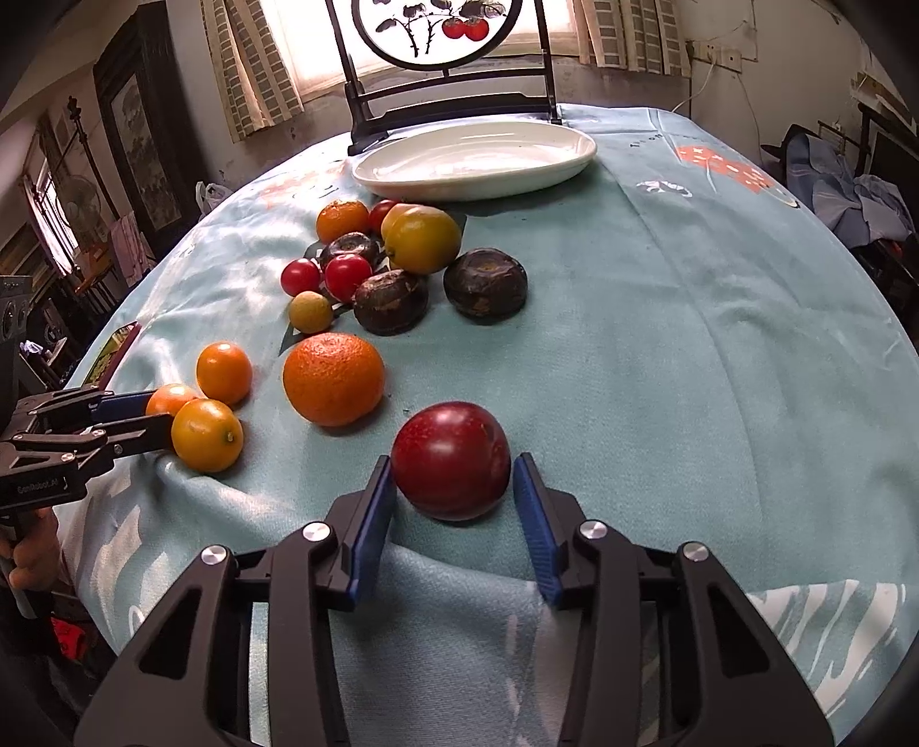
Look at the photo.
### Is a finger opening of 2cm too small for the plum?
yes

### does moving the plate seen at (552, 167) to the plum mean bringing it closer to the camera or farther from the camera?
closer

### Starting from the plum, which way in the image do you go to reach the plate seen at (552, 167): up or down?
up

